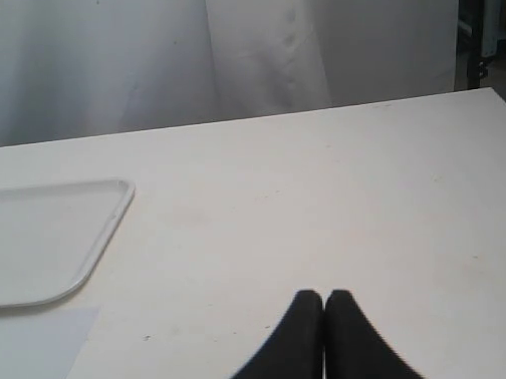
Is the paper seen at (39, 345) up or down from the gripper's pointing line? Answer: down
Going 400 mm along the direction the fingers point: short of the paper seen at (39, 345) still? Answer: no
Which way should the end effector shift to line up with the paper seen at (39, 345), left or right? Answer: left
